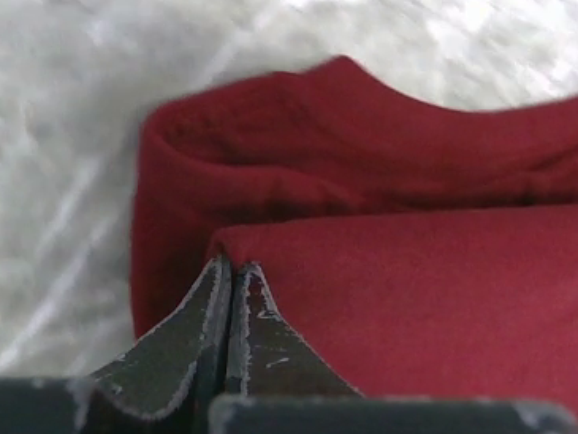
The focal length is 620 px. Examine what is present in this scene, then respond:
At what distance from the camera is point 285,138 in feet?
0.640

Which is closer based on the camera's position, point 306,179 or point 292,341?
point 292,341

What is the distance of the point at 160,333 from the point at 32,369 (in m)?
0.106

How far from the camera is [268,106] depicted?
0.616 feet

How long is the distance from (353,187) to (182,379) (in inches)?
5.60

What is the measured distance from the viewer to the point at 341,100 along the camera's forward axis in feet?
0.654

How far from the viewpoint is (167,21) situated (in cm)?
16.6

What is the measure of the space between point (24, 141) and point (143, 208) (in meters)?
0.038

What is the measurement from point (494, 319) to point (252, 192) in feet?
0.382

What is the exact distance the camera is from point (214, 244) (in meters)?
0.179

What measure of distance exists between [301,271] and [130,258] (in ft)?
0.173

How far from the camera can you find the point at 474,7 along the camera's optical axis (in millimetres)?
216

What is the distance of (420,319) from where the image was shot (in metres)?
0.228

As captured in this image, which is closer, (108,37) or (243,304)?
(243,304)

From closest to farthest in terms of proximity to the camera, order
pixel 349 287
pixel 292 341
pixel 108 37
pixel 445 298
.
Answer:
1. pixel 292 341
2. pixel 108 37
3. pixel 349 287
4. pixel 445 298

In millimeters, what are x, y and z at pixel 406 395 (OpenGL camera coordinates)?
(45, -68, -241)

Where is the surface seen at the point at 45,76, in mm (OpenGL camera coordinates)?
(-63, 36, -156)

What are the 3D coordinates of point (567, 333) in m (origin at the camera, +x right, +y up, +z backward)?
(0.118, -0.049, -0.268)

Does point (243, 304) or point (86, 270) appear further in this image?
point (86, 270)

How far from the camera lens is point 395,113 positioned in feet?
0.693

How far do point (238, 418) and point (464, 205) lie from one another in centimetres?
21.8

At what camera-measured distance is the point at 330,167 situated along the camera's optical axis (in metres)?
0.206

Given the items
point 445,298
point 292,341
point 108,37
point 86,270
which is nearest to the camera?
point 292,341
